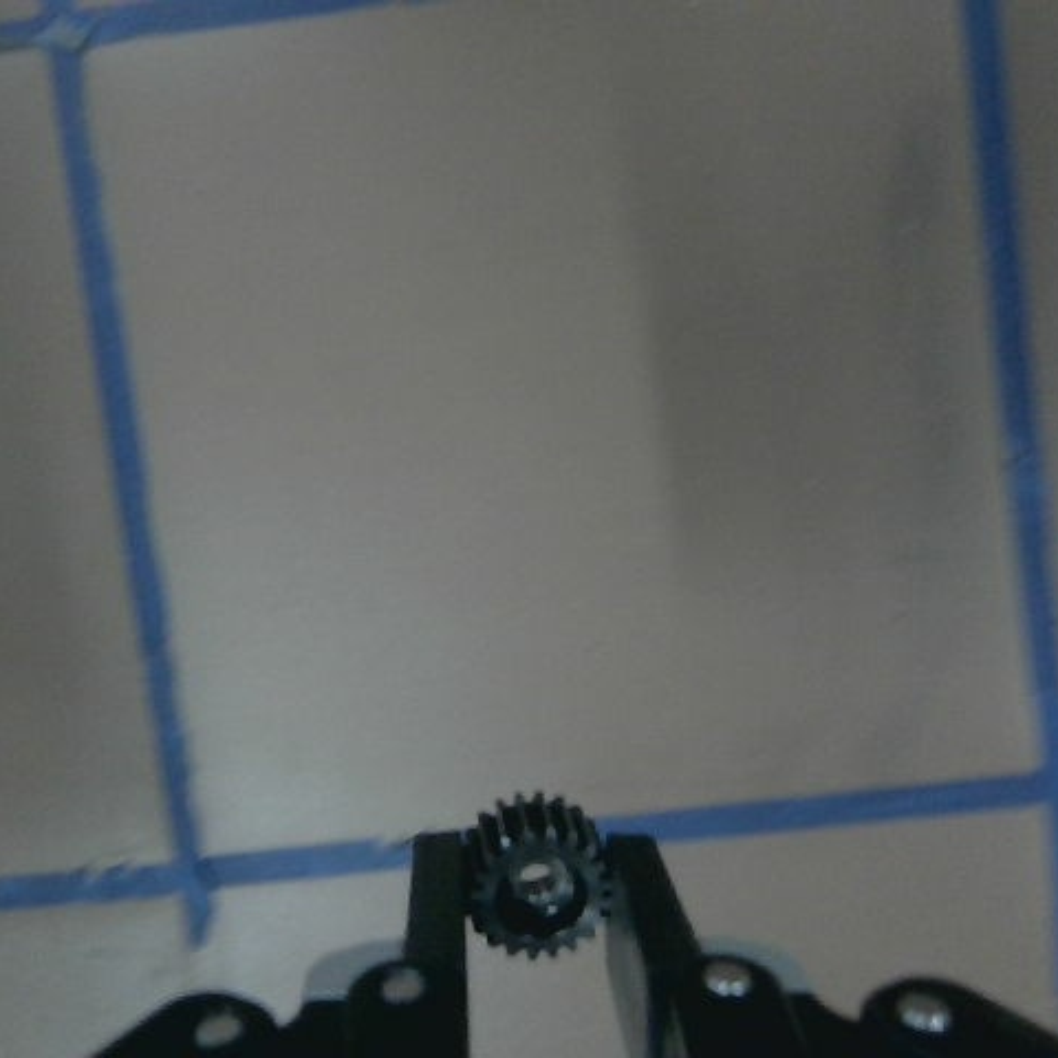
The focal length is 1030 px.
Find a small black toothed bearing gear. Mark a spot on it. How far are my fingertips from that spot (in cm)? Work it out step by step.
Where the fingertips would meet: pixel (533, 898), depth ≈ 16.0 cm
Small black toothed bearing gear: pixel (538, 880), depth ≈ 15.0 cm
Forward = object depth − fingertip depth = 15.0 − 16.0 = -1.0 cm
Right of the fingertips ≈ 0.0 cm
Down from the fingertips ≈ -0.6 cm
Straight-line distance = √(forward² + right² + down²) = √((-1.0)² + 0.0² + (-0.6)²) = 1.2 cm
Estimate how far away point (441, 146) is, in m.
0.27
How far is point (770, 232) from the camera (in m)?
0.27
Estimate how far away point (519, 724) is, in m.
0.29
